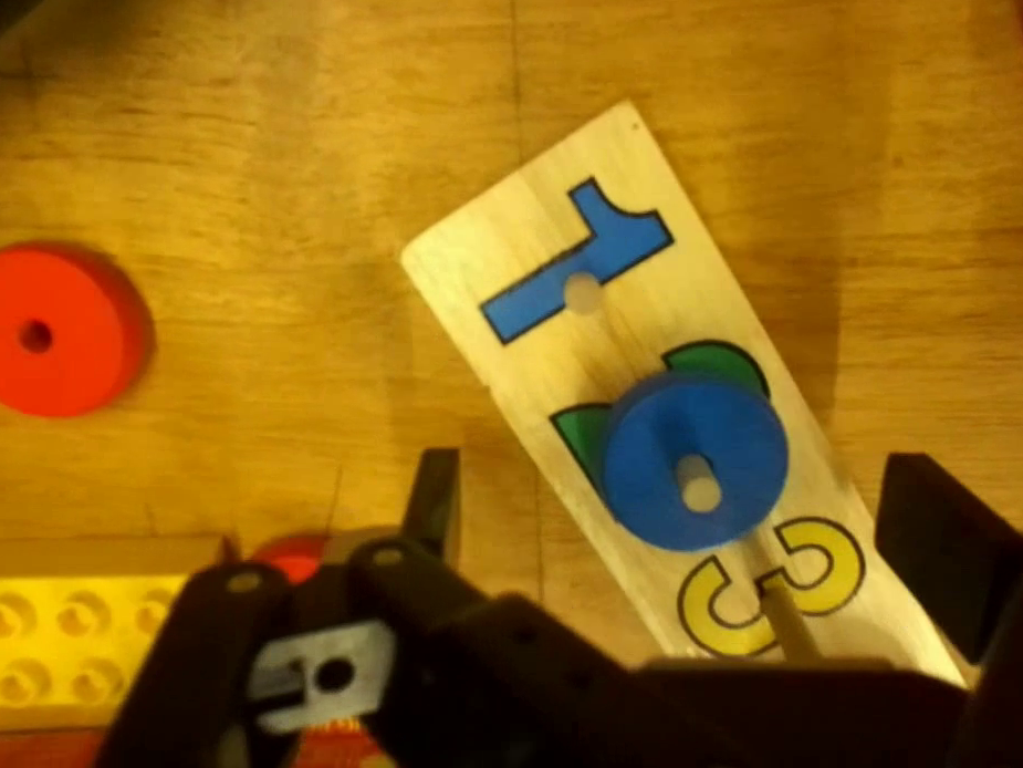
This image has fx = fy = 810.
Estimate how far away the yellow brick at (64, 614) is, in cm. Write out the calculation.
Real span ≈ 3.5 cm
Endpoints: (63, 542), (67, 705)
Apparent span = √((67 - 63)² + (705 - 542)²) = 163 px
Depth = focal length · real span / apparent span = 810 · 3.5 / 163 = 17.4 cm
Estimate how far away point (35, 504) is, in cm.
18.5
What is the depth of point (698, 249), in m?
0.161
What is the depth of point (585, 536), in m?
0.178
